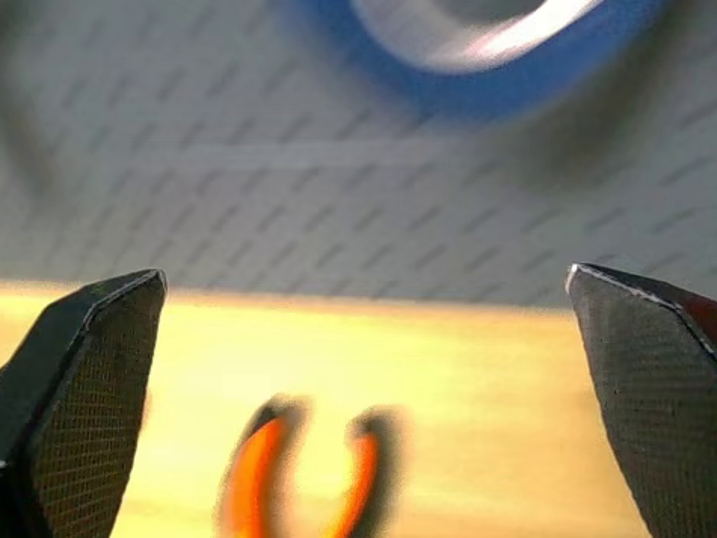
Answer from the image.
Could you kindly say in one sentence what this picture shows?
It shows a blurry close-up from between two dark gripper fingers, with curved orange and black shapes on a pale yellow surface and part of a blue ring on a patterned grey area beyond.
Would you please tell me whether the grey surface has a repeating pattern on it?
Yes, it does.
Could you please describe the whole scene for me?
Two dark, textured gripper fingers reach in from the left and right edges of a blurry view. Between them is a pale yellowish surface with a pair of curved orange and black shapes, which look like the handles of a tool. Above that is a grey surface patterned with short slanted marks, with part of a blue ring-shaped object at the top.
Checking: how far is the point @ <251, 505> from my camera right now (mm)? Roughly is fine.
234 mm
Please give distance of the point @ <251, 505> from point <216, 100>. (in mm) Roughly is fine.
164 mm
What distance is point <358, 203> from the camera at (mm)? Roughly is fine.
267 mm
